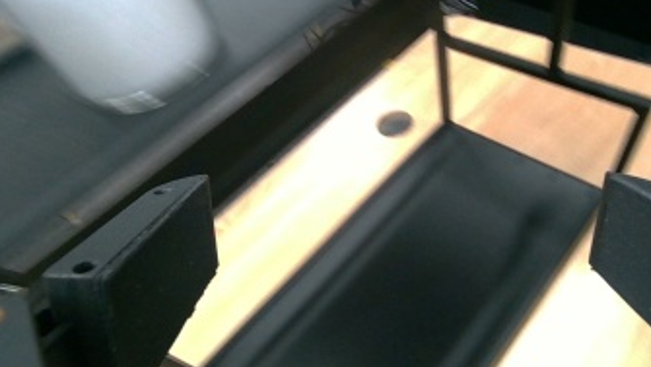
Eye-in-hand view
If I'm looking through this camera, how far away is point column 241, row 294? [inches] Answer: 17.7
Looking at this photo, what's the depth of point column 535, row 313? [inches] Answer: 14.0
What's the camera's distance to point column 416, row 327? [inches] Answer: 14.8
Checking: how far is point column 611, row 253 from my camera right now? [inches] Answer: 3.5
